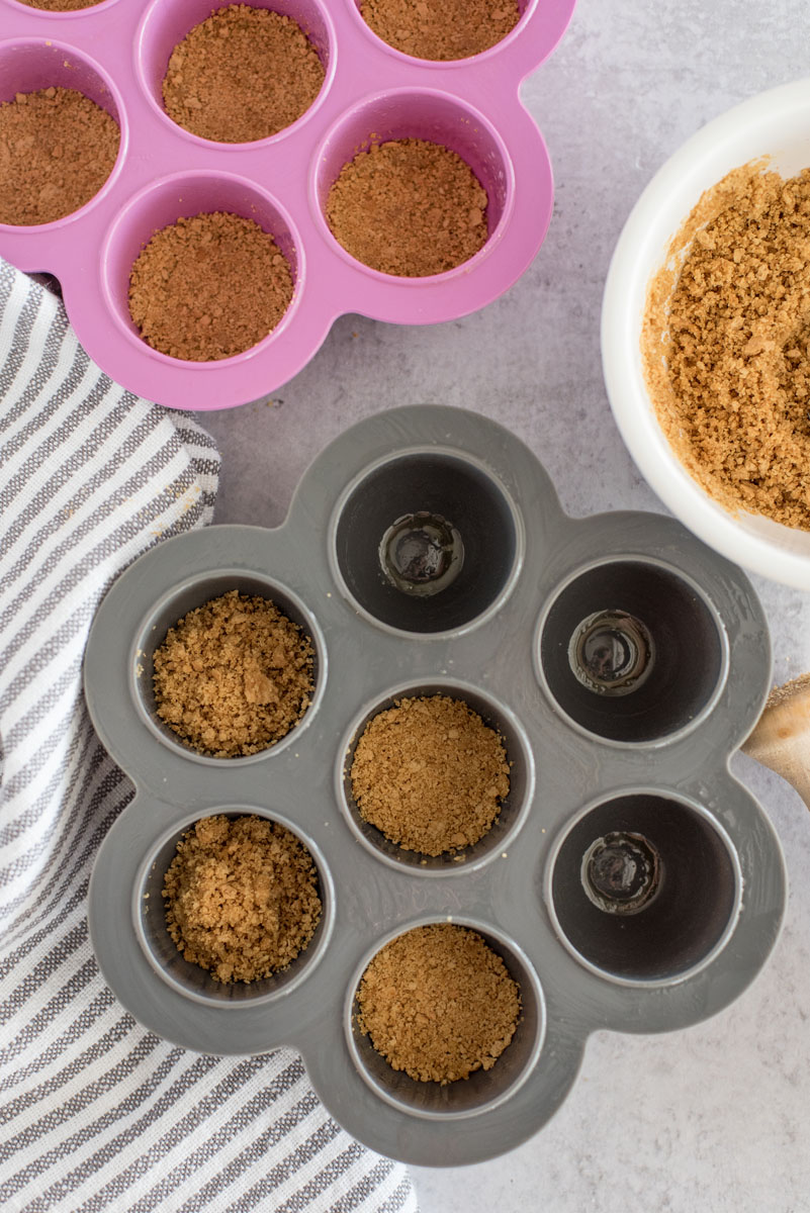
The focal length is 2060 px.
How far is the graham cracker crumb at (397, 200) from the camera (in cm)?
60.3
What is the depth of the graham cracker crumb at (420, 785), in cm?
58.7
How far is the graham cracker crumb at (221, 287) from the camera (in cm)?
60.0
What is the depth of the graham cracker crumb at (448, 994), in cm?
58.6
